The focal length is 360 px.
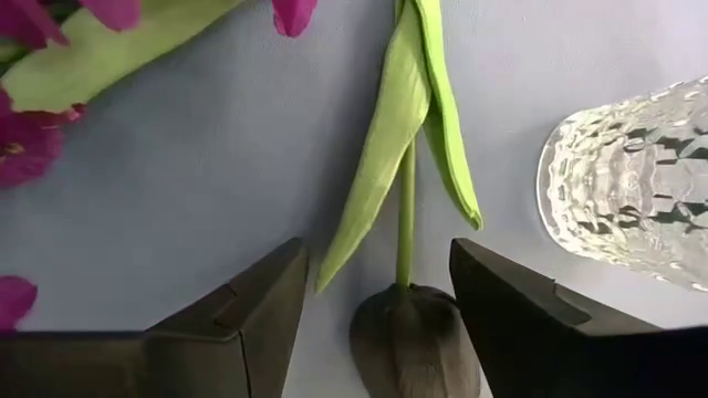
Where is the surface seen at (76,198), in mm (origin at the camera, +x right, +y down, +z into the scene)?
(-69, 1, 89)

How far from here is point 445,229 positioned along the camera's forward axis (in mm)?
125

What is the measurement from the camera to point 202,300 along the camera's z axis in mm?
67

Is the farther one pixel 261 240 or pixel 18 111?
pixel 261 240

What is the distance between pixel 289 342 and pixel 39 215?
6.8 centimetres

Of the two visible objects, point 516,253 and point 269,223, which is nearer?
point 269,223

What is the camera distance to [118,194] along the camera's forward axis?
9.2cm

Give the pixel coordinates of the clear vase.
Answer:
[625, 188]

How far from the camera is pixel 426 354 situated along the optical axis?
9.3cm

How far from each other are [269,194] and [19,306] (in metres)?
0.07

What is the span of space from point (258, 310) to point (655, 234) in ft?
0.38

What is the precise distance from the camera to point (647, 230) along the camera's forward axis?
0.11 meters

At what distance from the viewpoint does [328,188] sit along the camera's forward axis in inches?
4.36

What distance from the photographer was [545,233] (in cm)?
14.1

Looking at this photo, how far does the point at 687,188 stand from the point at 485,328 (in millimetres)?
71

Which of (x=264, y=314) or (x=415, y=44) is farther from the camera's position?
(x=415, y=44)

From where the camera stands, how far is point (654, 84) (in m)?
0.16

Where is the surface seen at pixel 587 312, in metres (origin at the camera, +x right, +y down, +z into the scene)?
(0.043, 0.021, 0.064)
